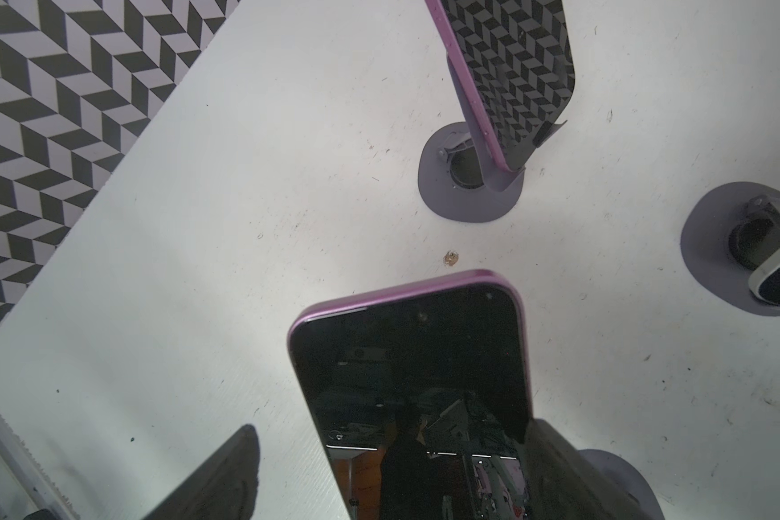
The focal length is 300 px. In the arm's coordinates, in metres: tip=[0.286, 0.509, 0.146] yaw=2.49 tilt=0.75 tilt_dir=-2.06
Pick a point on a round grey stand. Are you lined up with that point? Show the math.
Round grey stand: pixel (716, 216)
Spot straight below the gripper: (399, 396)
Gap right in the picture ~ 0.223 m
Gap up in the picture ~ 0.116 m
Picture right, in the arm's axes = (cos(yaw), sin(yaw)) = (cos(2.49), sin(2.49)) = (-0.795, 0.606)
Picture up, in the arm's axes = (-sin(yaw), cos(yaw)) = (-0.606, -0.795)
Move = gap right * picture right + gap up * picture up = 0.223 * (-0.795, 0.606) + 0.116 * (-0.606, -0.795) = (-0.248, 0.043) m
New position = tip + move = (0.286, 0.509) + (-0.248, 0.043) = (0.038, 0.552) m
Distance to move = sqrt((-0.248)**2 + 0.043**2) = 0.252 m
Lined up (within 0.02 m)? 0.252 >= 0.02, so no
